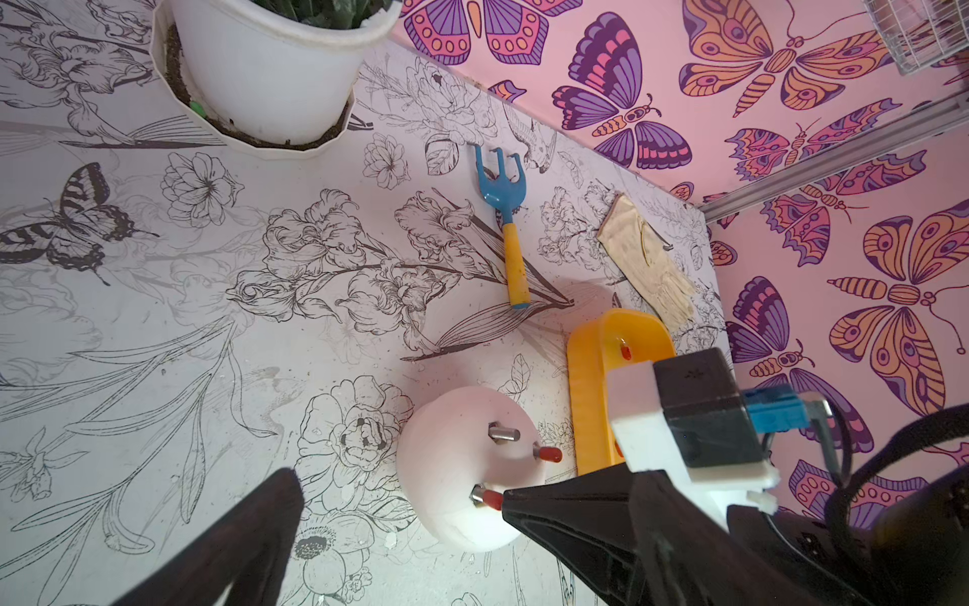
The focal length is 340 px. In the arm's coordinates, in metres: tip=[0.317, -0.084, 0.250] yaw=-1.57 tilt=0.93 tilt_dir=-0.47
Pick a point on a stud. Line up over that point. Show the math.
Stud: at (478, 493)
Where the gripper would land: (324, 444)
Error right in the image ~ 0.083 m
Error up in the image ~ -0.027 m
Image right, in the arm's axes = (cos(yaw), sin(yaw)) = (cos(-1.57), sin(-1.57)) = (0.001, -1.000)
Image up, in the arm's axes = (-sin(yaw), cos(yaw)) = (1.000, 0.001)
Move = error right * image right + error up * image up = 0.083 * (0.001, -1.000) + (-0.027) * (1.000, 0.001) = (-0.027, -0.083) m
New position = tip + move = (0.317, -0.084) + (-0.027, -0.083) = (0.290, -0.167) m
Distance to move = sqrt((-0.027)**2 + (-0.083)**2) = 0.087 m
Lined up to begin with (within 0.02 m)? 0.087 >= 0.02, so no
